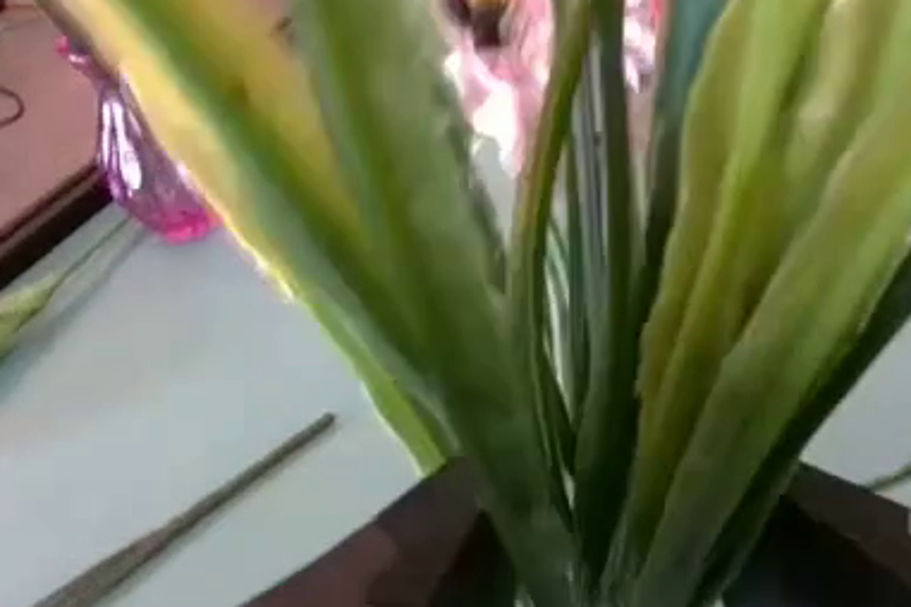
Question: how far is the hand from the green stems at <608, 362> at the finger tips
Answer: 3.1 centimeters

